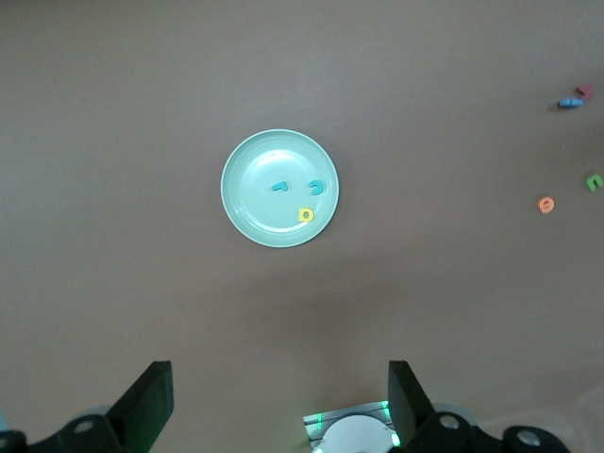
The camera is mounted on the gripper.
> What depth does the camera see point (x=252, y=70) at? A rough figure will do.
About 60 cm.
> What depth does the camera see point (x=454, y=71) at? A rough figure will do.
About 60 cm.
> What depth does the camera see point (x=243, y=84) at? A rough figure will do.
About 61 cm.
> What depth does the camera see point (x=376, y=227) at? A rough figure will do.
About 65 cm.
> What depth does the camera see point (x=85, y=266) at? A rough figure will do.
About 67 cm.
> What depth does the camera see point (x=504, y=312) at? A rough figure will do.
About 67 cm.
